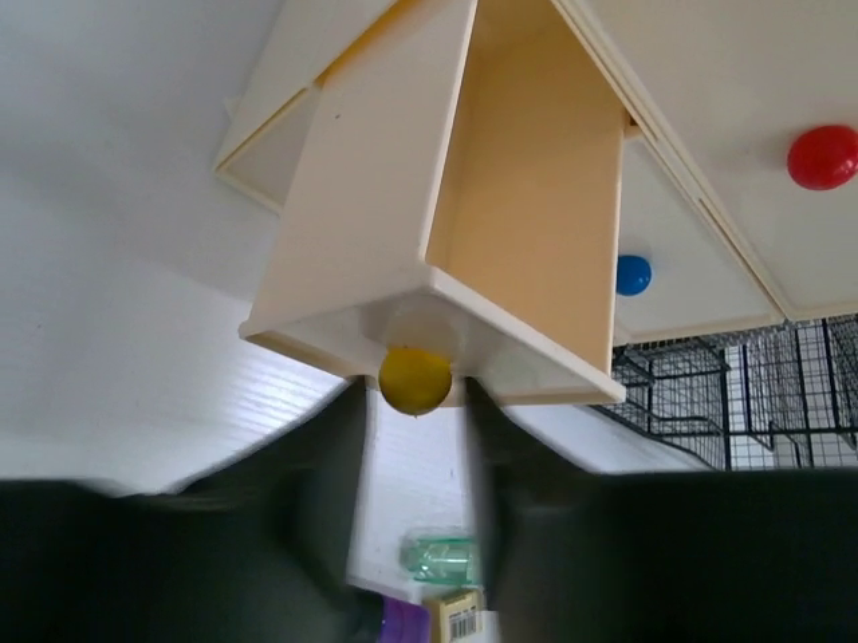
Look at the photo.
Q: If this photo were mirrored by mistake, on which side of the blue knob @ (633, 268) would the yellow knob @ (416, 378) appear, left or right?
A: right
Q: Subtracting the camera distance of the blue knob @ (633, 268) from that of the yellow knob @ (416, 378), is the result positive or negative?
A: negative
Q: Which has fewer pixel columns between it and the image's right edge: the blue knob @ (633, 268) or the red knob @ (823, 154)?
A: the red knob
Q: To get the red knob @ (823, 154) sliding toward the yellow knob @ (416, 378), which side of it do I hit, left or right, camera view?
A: right
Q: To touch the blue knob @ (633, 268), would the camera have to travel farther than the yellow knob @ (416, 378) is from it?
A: yes
